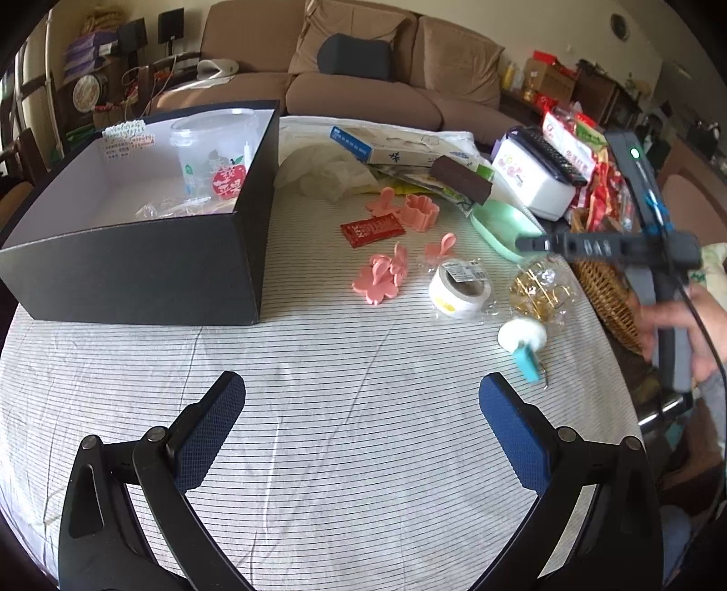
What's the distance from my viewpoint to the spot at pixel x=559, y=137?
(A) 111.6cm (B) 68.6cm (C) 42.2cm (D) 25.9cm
(C) 42.2cm

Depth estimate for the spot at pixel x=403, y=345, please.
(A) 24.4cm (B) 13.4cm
(A) 24.4cm

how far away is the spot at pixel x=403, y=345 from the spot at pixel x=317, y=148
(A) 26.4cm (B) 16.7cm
(A) 26.4cm

